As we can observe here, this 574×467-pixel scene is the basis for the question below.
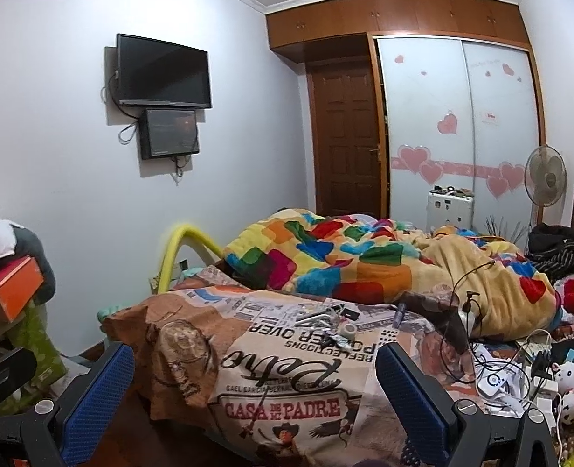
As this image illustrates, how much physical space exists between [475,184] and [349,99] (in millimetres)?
1633

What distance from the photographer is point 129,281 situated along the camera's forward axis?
1381 mm

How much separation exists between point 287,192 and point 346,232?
1.74m

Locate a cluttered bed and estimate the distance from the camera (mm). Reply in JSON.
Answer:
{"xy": [307, 376], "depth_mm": 535}

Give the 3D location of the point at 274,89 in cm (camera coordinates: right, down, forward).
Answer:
(-8.7, -143.3, 260.7)

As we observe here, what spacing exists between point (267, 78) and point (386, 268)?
2308 mm

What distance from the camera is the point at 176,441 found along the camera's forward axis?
30.49 inches

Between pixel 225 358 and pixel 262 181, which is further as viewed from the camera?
pixel 262 181

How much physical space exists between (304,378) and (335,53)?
3.15 m

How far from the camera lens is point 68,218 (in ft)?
3.42

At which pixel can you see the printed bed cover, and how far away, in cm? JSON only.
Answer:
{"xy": [285, 376], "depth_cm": 55.1}

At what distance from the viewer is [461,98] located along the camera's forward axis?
76.06 inches

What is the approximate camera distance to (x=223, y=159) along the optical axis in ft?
6.66

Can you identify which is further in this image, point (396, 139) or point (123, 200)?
point (396, 139)

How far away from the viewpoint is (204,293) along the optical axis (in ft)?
2.92

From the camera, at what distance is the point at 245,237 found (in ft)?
4.13

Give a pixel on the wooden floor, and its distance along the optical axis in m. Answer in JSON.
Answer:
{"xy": [186, 437], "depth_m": 0.798}

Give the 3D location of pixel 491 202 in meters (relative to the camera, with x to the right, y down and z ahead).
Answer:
(1.792, -0.316, 2.036)

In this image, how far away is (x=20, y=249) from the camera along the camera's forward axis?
2.016 feet
